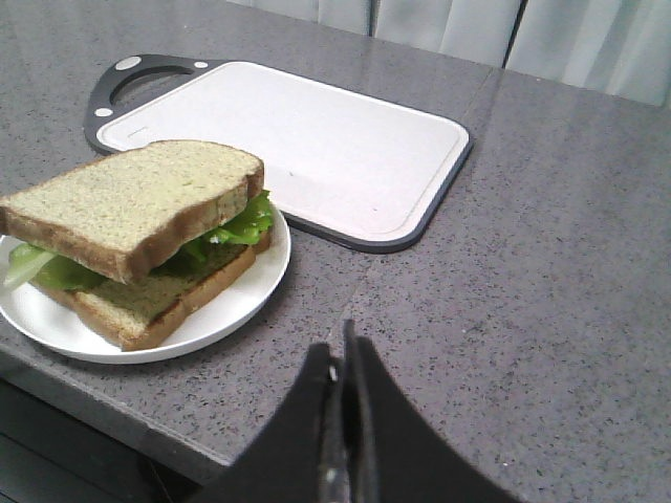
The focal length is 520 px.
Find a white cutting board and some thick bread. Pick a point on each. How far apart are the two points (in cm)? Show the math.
White cutting board: pixel (362, 168), depth ≈ 46.2 cm
Thick bread: pixel (117, 214), depth ≈ 28.1 cm
Gap in the image plane ≈ 15.1 cm
Depth gap = 46.2 − 28.1 = 18.1 cm
Total distance = √(gap in the image plane² + depth gap²) = √(15.1² + 18.1²) = 23.6 cm
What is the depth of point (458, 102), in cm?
60.7
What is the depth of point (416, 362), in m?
0.31
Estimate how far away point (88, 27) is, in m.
0.66
